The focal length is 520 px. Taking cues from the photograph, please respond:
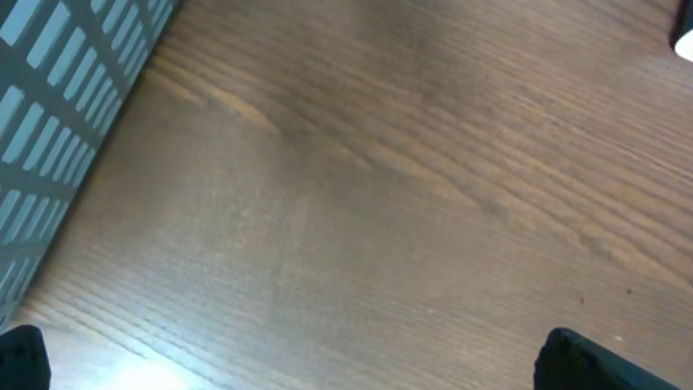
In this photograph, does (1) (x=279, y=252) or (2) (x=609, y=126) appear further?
(2) (x=609, y=126)

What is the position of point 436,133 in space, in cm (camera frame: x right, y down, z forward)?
(6.8, -4.7, 40.4)

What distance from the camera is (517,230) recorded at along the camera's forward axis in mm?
407

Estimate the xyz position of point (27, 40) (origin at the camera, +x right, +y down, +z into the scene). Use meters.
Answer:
(-0.109, -0.053, 0.162)

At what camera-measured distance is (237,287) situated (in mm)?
361

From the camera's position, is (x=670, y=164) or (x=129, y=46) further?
(x=670, y=164)

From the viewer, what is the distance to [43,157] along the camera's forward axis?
0.738ft

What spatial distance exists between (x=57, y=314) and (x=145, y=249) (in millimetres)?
73

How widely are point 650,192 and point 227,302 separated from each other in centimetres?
33.9

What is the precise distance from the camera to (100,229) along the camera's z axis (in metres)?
0.35

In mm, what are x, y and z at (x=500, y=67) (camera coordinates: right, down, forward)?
(121, -102, 421)

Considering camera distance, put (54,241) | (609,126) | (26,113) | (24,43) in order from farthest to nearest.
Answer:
(609,126), (54,241), (26,113), (24,43)

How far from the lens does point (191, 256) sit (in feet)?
1.17

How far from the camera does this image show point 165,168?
14.19 inches

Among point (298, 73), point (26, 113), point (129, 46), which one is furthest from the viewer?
point (298, 73)

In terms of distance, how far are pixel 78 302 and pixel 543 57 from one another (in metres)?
0.40

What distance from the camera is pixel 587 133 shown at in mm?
428

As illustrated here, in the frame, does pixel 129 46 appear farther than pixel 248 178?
No

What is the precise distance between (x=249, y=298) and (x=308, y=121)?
0.449 feet

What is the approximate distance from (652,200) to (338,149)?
252 millimetres

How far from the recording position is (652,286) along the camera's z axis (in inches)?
16.60

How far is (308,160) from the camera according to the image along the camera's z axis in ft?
1.25

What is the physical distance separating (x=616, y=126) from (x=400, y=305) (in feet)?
0.75
